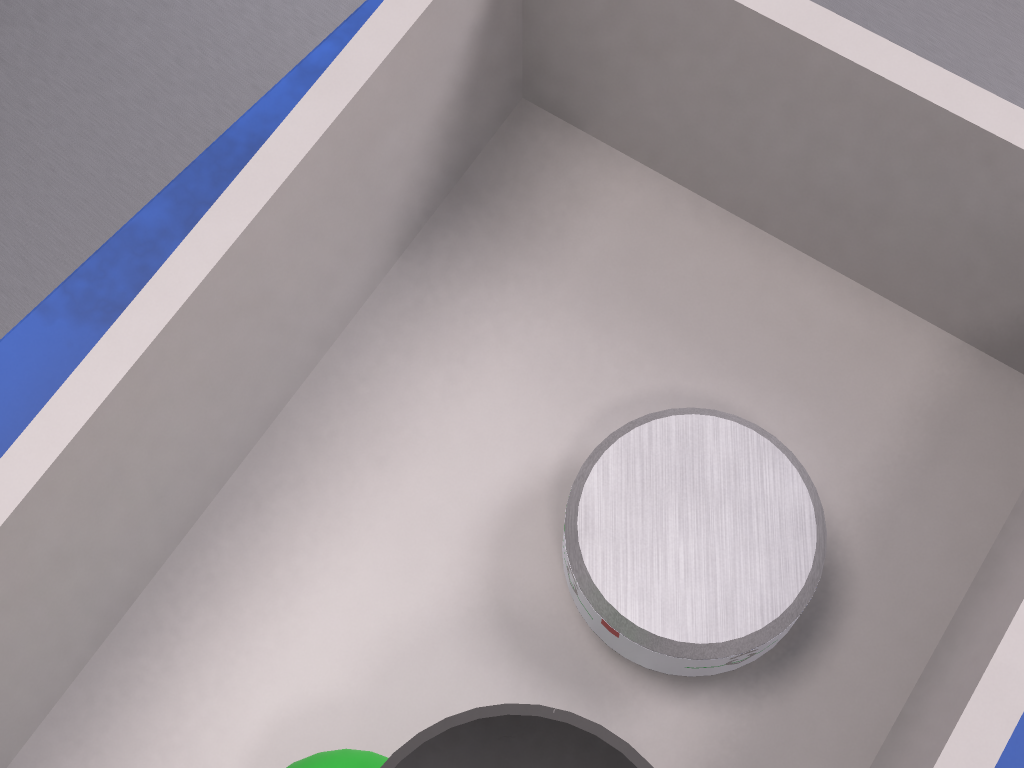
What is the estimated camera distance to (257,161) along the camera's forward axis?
434mm

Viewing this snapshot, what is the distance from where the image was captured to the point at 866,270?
538mm

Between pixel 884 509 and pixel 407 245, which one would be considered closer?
pixel 884 509

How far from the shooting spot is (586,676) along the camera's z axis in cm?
49.2

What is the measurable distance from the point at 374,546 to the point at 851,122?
213 millimetres

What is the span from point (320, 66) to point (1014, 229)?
27.7 centimetres

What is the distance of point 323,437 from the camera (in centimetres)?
52.6

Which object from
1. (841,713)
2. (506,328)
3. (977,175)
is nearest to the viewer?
(977,175)

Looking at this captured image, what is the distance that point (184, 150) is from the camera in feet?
5.173

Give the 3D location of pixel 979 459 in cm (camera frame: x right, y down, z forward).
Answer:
(16.5, 2.7, 52.1)

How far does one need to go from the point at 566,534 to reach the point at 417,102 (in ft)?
0.493

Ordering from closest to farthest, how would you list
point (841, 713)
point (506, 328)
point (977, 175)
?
point (977, 175)
point (841, 713)
point (506, 328)

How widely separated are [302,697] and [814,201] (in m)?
0.245

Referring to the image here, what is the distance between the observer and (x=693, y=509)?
0.478 m

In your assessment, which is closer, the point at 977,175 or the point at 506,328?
the point at 977,175

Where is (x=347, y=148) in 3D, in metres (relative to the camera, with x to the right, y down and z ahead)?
(-0.051, -0.073, 0.459)

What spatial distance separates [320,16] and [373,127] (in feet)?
4.038

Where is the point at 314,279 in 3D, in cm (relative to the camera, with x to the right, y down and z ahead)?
(-6.6, -3.5, 49.2)

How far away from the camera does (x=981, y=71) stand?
1.609 meters

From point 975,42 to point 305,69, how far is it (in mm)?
1216

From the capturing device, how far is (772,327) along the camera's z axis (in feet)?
1.776

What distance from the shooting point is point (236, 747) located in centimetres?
48.4

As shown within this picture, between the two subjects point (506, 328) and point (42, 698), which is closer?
point (42, 698)
